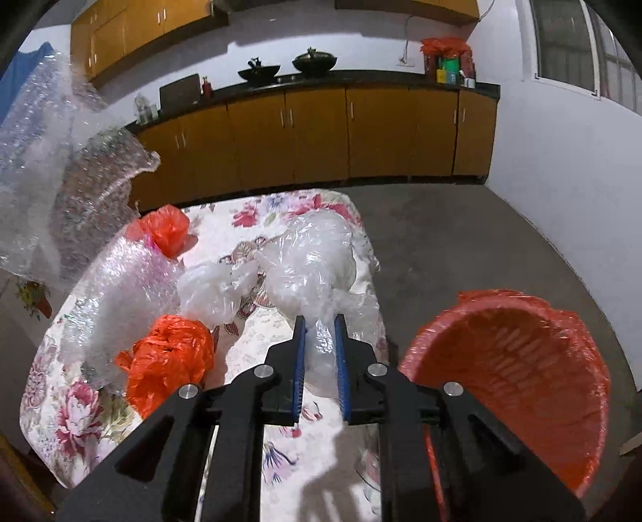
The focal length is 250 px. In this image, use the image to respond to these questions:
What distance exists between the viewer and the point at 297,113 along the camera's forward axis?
4.439ft

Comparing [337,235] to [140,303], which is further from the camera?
[140,303]

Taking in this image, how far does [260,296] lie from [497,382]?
0.368m

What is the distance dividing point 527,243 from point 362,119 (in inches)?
50.06

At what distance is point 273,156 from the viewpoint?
1.524m

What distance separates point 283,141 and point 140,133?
1116mm

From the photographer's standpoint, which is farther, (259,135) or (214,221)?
(259,135)

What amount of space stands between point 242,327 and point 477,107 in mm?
1957

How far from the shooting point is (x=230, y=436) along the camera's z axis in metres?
0.049

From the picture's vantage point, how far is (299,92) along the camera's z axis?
1.263 m

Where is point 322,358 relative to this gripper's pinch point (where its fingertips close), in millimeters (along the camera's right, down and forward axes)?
(0, 7, -25)

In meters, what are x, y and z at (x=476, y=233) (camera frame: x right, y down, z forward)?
(0.862, -0.149, 1.174)

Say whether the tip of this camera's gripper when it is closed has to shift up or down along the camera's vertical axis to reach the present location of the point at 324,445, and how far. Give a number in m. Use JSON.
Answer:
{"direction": "down", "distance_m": 0.099}

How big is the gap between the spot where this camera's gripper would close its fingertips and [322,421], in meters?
0.092

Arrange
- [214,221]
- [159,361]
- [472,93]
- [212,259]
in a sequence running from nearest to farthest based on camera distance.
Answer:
[159,361]
[212,259]
[214,221]
[472,93]

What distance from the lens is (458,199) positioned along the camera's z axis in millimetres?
1488

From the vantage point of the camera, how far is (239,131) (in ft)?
4.576

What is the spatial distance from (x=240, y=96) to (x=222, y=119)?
19.0 cm

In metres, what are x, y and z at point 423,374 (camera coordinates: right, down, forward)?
(0.095, 0.106, 0.198)

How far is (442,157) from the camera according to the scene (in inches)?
60.41

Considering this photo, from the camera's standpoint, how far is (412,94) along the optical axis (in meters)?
1.262

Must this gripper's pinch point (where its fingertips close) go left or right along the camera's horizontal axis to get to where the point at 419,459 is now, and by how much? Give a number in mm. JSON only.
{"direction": "right", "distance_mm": 22}

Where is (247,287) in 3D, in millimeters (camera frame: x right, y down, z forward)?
(-85, 31, 279)

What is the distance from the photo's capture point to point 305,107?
132.8 centimetres

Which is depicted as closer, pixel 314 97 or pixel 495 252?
pixel 495 252

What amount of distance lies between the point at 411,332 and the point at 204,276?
75.6cm

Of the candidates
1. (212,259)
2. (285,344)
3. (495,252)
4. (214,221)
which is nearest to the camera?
(285,344)
